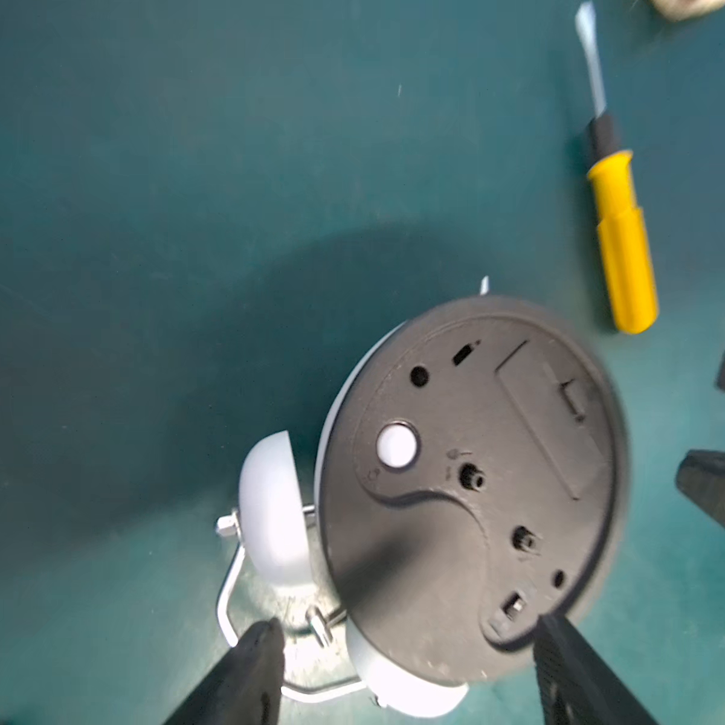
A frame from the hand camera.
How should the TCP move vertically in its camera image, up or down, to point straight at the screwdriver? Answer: up
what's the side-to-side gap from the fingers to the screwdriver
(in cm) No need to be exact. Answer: 10 centimeters right
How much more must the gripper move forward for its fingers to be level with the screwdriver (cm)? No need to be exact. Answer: 15 centimeters
